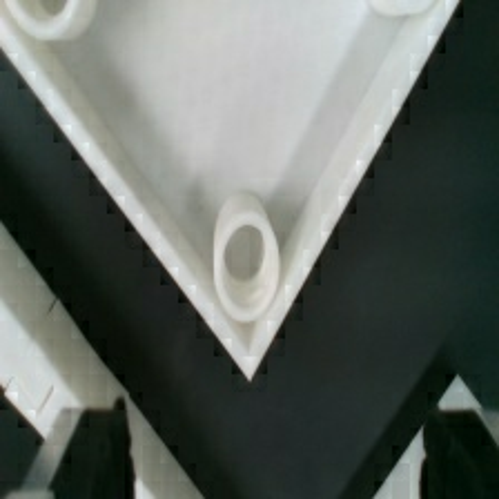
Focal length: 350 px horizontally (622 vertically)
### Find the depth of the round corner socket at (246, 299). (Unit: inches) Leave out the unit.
7.3

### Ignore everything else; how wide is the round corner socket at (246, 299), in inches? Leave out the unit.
1.3

